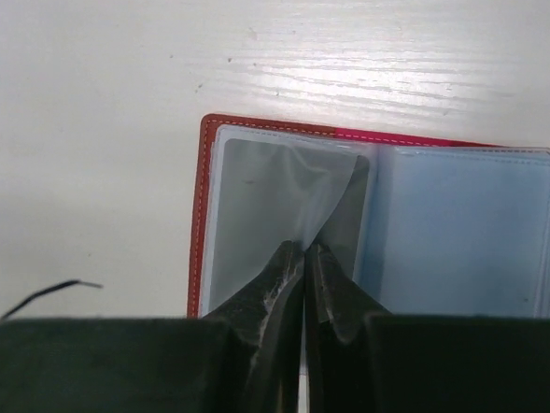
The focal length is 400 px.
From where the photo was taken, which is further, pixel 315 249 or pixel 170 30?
pixel 170 30

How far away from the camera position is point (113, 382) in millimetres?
32

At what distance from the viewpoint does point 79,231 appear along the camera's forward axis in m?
0.211

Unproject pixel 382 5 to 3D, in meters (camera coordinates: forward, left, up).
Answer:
(0.146, -0.040, 0.075)

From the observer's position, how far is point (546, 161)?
127mm

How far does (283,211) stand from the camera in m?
0.156

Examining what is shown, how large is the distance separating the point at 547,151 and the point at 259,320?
0.390 ft

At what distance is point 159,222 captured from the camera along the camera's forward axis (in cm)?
19.3

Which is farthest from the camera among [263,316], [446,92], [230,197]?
[230,197]

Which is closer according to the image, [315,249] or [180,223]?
[315,249]

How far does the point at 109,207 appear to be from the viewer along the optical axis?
0.202 metres

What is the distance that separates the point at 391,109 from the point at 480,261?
0.064 m

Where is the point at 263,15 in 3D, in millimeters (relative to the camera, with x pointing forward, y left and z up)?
(163, 4, 77)

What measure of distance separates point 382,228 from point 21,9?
20.2cm

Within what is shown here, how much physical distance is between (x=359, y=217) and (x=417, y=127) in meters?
0.040

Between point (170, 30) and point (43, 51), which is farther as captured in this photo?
point (43, 51)

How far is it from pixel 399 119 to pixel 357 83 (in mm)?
21

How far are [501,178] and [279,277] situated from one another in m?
0.085

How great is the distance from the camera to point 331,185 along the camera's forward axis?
14.9cm

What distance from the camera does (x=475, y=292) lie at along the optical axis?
0.138m

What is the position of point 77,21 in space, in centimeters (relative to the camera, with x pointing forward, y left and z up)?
(19.5, 9.2, 8.6)

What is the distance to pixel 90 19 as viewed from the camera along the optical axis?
0.193 metres

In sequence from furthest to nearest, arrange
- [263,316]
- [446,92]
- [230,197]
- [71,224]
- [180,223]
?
1. [71,224]
2. [180,223]
3. [230,197]
4. [446,92]
5. [263,316]
